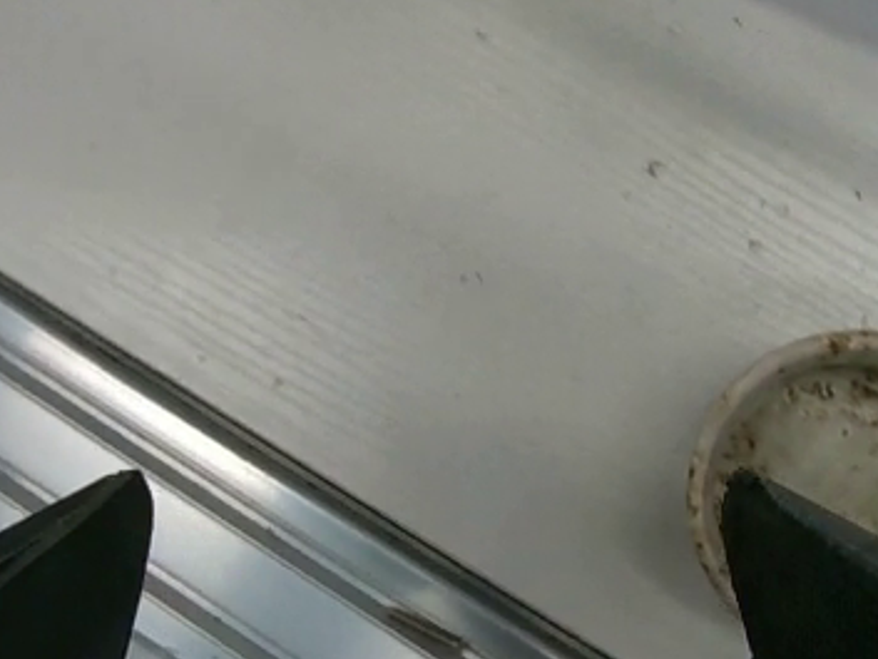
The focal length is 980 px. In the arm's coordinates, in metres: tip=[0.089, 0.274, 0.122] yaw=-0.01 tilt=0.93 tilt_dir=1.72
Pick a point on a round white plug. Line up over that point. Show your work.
Round white plug: at (869, 463)
Going straight down, the gripper lands at: (522, 451)
Error right in the picture: about 0.085 m
Error up in the picture: about -0.002 m
Picture right, in the arm's axes = (cos(yaw), sin(yaw)) = (cos(-0.01), sin(-0.01)) = (1.000, -0.010)
Picture up, in the arm's axes = (-sin(yaw), cos(yaw)) = (0.010, 1.000)
Move = error right * picture right + error up * picture up = 0.085 * (1.000, -0.010) + (-0.002) * (0.010, 1.000) = (0.085, -0.003) m
Target = tip + move = (0.089, 0.274) + (0.085, -0.003) = (0.174, 0.271) m
Length of the move = sqrt(0.085^2 + (-0.003)^2) = 0.085 m
Lined up before moving (within 0.02 m)? 0.085 >= 0.02, so no
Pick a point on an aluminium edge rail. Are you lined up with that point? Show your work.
Aluminium edge rail: at (249, 503)
Going straight down, the gripper lands at: (522, 451)
Error right in the picture: about -0.074 m
Error up in the picture: about -0.015 m
Picture right, in the arm's axes = (cos(yaw), sin(yaw)) = (cos(-0.01), sin(-0.01)) = (1.000, -0.010)
Picture up, in the arm's axes = (-sin(yaw), cos(yaw)) = (0.010, 1.000)
Move = error right * picture right + error up * picture up = -0.074 * (1.000, -0.010) + (-0.015) * (0.010, 1.000) = (-0.074, -0.014) m
Target = tip + move = (0.089, 0.274) + (-0.074, -0.014) = (0.015, 0.260) m
Length of the move = sqrt((-0.074)^2 + (-0.014)^2) = 0.075 m
Lined up (within 0.02 m)? 0.075 >= 0.02, so no
